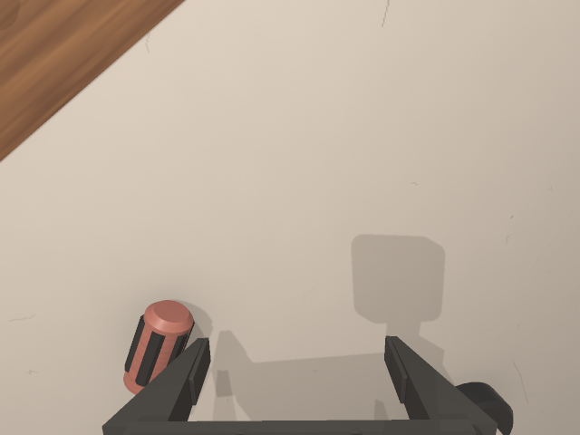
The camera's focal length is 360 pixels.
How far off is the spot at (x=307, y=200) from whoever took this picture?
In camera coordinates, the spot at (x=307, y=200) has a depth of 17.1 cm.

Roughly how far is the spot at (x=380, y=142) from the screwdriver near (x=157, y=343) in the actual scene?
The distance separating the spot at (x=380, y=142) and the screwdriver near (x=157, y=343) is roughly 13.4 cm.

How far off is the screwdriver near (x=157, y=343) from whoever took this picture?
From the viewpoint of this photo, the screwdriver near (x=157, y=343) is 15.2 cm away.

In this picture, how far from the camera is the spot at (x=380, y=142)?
Judging by eye, the spot at (x=380, y=142) is 17.0 cm from the camera.

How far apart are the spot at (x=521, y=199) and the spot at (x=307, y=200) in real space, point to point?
The distance of the spot at (x=521, y=199) from the spot at (x=307, y=200) is about 13.6 cm.

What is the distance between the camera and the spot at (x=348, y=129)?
Seen from the camera, the spot at (x=348, y=129) lies at a depth of 16.2 cm.

